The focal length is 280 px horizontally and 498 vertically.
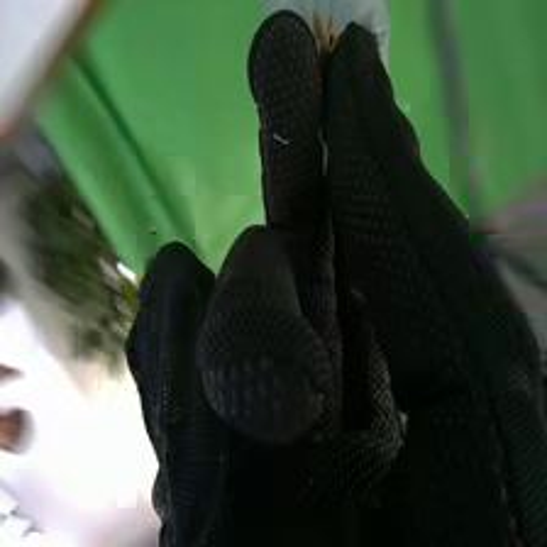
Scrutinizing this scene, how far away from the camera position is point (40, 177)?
2.439 m

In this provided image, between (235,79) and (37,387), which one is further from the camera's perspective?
(37,387)

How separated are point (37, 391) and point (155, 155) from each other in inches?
87.75

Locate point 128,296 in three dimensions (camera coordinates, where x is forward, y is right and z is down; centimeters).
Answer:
(269.1, -145.1, 13.9)

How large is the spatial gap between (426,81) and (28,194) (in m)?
3.172

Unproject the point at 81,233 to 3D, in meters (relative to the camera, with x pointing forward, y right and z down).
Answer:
(2.499, -1.776, -0.197)

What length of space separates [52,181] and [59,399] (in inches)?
44.02

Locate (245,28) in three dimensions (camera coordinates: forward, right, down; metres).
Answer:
(1.084, -0.122, -0.540)

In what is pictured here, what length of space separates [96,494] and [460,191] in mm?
3412

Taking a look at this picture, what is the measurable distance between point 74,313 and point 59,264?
28.8 cm

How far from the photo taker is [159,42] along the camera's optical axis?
43.36 inches

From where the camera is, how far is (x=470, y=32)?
3.460 ft

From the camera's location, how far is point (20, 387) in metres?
2.430

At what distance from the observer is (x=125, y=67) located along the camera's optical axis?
1.138m

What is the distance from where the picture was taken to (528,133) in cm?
116.0

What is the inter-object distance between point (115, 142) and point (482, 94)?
5.123 feet

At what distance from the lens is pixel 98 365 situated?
274.3 cm

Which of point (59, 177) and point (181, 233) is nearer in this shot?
point (181, 233)

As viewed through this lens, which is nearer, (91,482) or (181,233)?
(181,233)

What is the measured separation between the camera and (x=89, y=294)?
8.542 ft

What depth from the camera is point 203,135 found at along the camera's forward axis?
1.211 metres
